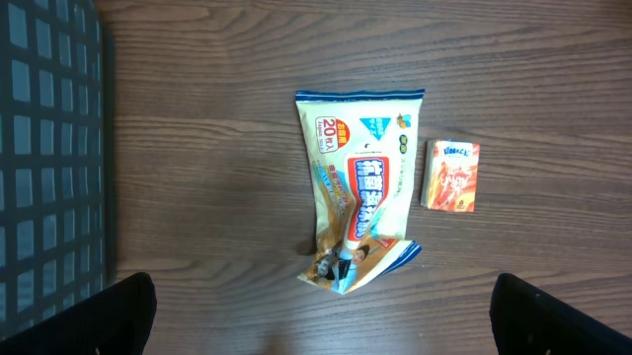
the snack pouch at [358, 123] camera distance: 33 cm
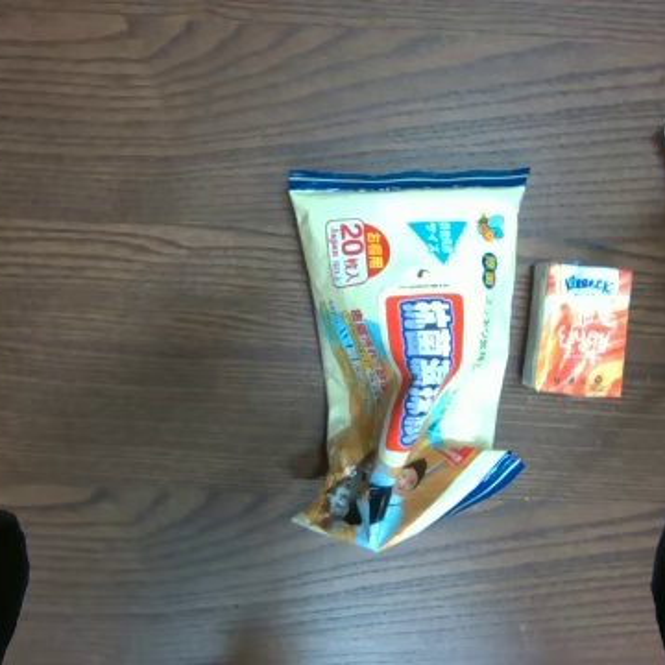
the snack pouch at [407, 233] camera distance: 33 cm
